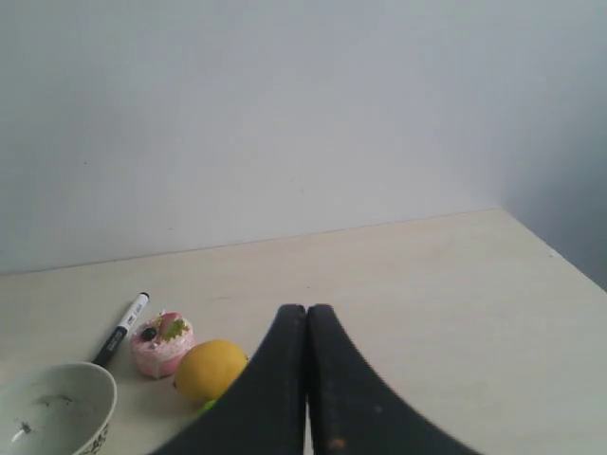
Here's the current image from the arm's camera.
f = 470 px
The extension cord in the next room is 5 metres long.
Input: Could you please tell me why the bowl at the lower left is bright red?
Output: The bowl at the lower left is actually white or pale grey, not bright red.
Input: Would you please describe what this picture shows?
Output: A pale wooden table against a plain wall holds a bowl, a marker, a pink cake-like item and a rounded yellow-orange object, with a dark gripper shape in the foreground.
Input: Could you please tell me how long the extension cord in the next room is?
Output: 5 metres
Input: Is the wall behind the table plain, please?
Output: Yes, it is plain.
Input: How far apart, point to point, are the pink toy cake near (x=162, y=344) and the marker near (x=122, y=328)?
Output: 3.8 inches
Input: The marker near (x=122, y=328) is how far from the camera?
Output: 22.0 inches
